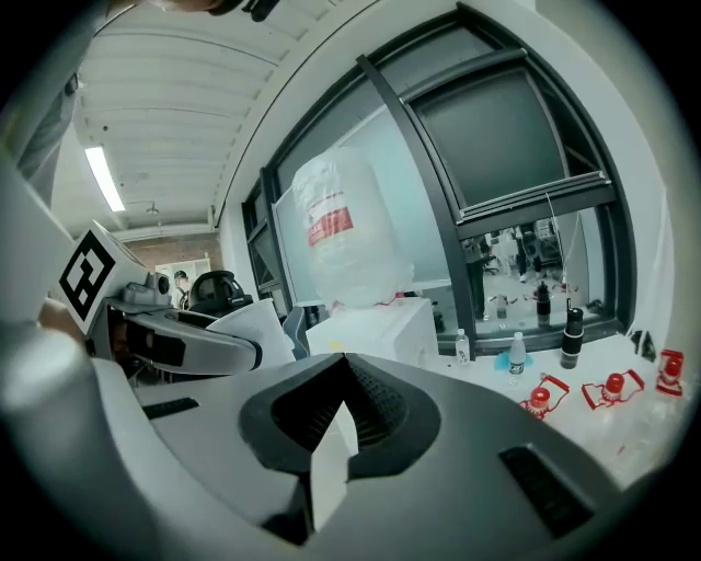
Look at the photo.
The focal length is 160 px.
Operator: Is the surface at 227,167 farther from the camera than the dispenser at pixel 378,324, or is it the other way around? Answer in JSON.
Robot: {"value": "surface at 227,167"}
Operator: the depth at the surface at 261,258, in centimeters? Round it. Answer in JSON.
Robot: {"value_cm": 229}
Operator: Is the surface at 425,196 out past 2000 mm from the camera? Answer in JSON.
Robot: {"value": false}
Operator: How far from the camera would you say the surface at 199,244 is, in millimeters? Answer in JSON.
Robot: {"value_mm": 2542}
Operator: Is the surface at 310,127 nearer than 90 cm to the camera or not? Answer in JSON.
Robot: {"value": false}
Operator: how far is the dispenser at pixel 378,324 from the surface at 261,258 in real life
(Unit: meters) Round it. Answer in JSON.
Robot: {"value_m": 2.40}
